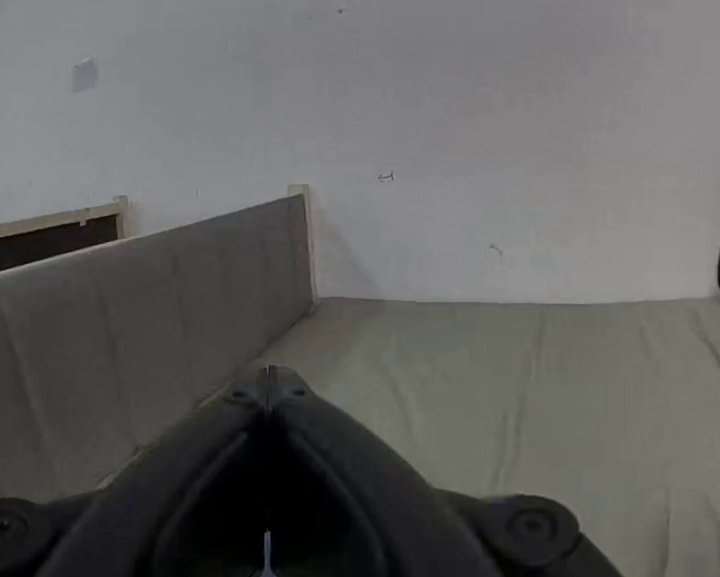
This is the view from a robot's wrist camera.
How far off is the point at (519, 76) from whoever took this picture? approx. 0.947 meters
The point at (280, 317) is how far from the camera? approx. 1.028 meters
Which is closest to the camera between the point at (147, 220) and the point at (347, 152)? the point at (347, 152)
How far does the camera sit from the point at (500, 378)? approx. 0.784 meters
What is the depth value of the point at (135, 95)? approx. 1.249 meters
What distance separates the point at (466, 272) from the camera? approx. 1.180 meters
